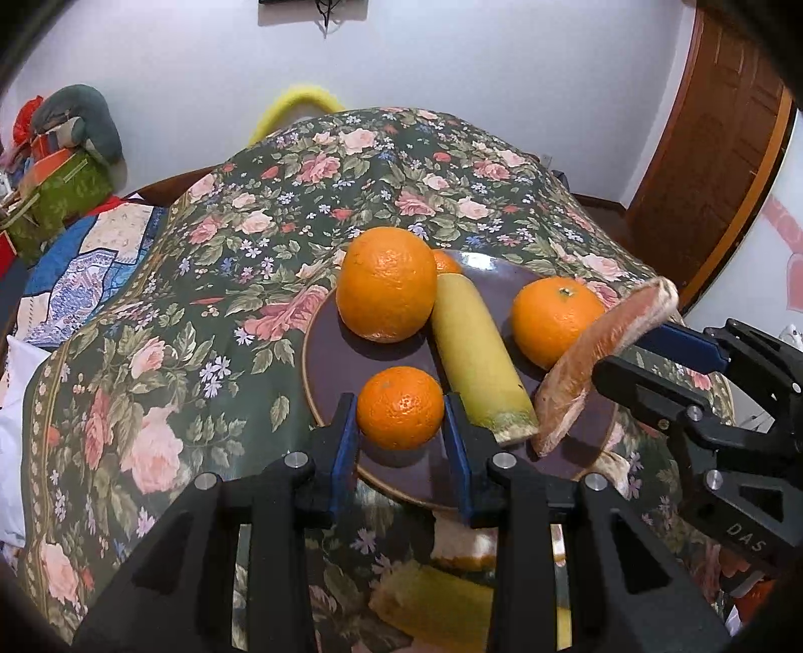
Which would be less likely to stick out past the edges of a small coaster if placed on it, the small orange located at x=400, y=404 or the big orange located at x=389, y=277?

the small orange

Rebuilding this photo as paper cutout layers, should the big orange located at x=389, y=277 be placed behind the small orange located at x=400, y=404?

yes

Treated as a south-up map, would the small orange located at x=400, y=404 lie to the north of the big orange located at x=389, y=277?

yes

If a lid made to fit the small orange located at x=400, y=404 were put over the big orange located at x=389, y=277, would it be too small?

yes

